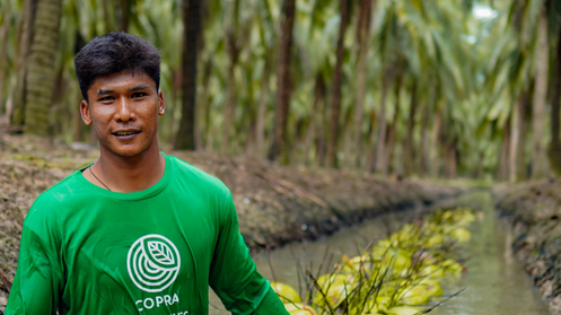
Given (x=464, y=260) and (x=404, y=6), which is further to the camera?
(x=404, y=6)

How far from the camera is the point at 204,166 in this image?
36.6 ft

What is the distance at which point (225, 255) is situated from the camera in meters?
3.32

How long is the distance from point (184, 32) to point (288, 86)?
6141 millimetres

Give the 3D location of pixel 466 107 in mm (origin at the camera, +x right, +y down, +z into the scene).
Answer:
(12591, -3405, 56915)

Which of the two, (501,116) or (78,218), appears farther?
(501,116)

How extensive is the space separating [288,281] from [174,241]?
13.1 ft

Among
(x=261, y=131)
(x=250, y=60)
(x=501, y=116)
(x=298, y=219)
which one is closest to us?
(x=298, y=219)

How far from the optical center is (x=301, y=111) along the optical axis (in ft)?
165

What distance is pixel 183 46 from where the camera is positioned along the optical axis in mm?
12895

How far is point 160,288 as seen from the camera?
9.93 ft

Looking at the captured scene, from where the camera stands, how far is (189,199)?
3.15 meters

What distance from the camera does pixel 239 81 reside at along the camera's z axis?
4701 cm

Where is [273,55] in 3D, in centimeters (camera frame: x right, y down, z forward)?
(-36, -421, 3278)

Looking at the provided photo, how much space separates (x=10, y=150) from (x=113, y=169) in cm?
539

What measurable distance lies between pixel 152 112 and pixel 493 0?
931 inches

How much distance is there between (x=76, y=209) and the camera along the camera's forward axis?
294 cm

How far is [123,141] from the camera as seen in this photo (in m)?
2.91

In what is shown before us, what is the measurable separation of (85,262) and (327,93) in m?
42.0

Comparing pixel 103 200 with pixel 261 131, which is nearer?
pixel 103 200

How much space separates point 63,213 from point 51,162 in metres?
5.07

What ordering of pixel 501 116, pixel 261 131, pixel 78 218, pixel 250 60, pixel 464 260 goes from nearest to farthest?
pixel 78 218
pixel 464 260
pixel 261 131
pixel 250 60
pixel 501 116

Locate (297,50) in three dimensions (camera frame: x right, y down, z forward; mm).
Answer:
(665, -4824, 35764)
